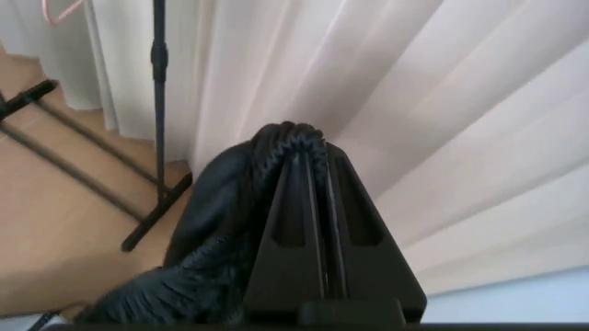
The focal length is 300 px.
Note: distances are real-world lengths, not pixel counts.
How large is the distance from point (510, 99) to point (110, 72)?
3.567 feet

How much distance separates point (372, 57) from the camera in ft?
1.932

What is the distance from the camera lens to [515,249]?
2.428 feet

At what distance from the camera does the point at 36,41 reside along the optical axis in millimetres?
1140

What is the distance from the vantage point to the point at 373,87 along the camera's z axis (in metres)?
0.613

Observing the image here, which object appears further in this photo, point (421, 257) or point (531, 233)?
point (421, 257)

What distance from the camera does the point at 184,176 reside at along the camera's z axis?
51.79 inches

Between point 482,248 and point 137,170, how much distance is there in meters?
1.262

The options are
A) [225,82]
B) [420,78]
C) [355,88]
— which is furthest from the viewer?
[225,82]

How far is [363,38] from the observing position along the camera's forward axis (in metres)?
0.577

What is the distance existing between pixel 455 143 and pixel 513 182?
144 millimetres

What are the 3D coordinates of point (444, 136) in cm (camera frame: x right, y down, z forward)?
(30.7, -6.2, 61.3)

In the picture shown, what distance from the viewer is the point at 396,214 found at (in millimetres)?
852

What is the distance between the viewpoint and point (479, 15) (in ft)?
1.474

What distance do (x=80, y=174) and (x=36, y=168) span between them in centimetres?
14.7

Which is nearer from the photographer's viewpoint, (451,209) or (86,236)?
(451,209)

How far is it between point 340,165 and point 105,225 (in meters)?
1.259

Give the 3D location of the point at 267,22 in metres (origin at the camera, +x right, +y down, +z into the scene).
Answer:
(-0.061, -0.326, 0.677)

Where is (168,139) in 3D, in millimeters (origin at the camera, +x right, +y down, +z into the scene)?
(-490, -107, 1172)

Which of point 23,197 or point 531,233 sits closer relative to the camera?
point 531,233

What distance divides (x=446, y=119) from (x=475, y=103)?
6.0 centimetres

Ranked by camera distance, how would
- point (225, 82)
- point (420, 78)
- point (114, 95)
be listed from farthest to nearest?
point (114, 95)
point (225, 82)
point (420, 78)

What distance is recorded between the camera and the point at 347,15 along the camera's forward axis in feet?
1.754
